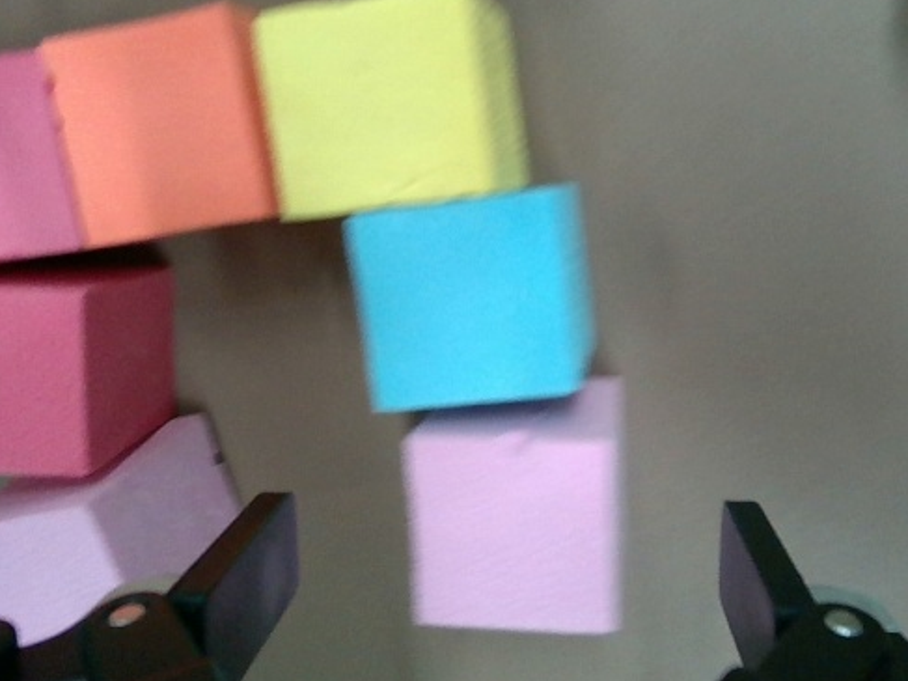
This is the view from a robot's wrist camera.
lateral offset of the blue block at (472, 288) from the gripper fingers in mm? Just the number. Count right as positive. -13
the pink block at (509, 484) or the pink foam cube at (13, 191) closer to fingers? pink block
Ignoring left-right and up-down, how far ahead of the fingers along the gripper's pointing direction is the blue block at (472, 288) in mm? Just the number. 45
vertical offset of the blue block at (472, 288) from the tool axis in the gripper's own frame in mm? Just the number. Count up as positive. 52
